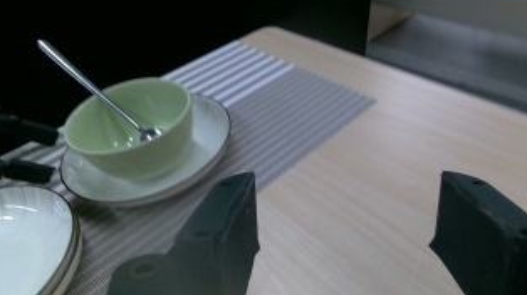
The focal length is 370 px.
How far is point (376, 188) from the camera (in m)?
0.359
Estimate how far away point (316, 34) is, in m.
1.552
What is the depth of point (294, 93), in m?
0.491
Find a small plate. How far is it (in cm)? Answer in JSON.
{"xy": [113, 191], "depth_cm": 36.9}
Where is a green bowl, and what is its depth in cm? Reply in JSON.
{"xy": [101, 134], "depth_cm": 38.9}
